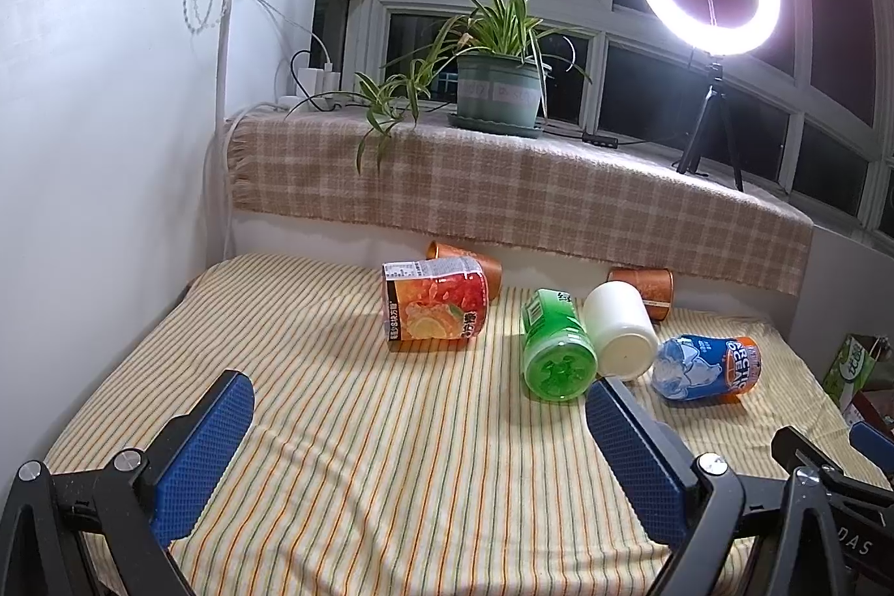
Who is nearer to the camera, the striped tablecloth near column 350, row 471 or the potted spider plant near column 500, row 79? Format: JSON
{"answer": "striped tablecloth"}

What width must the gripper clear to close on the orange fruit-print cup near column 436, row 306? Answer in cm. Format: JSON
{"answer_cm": 10}

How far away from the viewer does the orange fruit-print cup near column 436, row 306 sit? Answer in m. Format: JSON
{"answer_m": 0.37}

